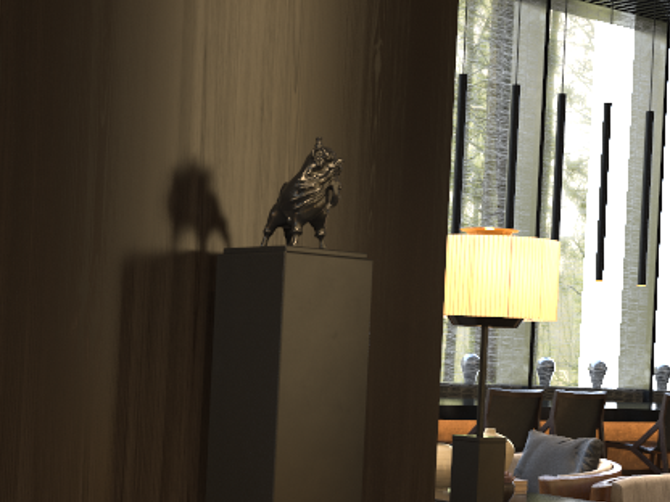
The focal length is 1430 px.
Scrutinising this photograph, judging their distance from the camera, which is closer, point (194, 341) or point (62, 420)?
point (62, 420)

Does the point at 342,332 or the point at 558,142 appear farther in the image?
the point at 558,142

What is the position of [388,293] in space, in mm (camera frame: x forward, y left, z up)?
(3484, -128, -105)

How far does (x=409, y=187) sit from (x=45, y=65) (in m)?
1.02

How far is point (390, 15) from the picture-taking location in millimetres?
3506

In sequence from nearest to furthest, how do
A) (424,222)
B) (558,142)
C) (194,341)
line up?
(194,341)
(424,222)
(558,142)

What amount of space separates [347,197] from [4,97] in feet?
3.00

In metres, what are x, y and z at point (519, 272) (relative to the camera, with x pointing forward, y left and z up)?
(3.71, -0.46, -0.06)

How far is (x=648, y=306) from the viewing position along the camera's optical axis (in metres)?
12.6

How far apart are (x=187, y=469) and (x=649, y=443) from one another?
738 cm

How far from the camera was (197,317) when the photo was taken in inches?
123

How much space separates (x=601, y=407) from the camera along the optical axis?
913cm

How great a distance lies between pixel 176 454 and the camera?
3.08 metres

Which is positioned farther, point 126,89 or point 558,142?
point 558,142

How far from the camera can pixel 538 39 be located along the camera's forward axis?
11820 mm

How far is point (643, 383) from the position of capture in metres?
12.6

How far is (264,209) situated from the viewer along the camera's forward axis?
3.25 metres

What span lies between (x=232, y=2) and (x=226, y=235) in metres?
0.52

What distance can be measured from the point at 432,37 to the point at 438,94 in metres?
0.14

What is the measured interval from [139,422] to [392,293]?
775 millimetres

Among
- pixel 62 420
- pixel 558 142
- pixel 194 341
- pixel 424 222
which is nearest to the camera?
pixel 62 420

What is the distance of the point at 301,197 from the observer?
3.00m

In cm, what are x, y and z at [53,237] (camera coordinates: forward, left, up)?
(290, 58, 3)
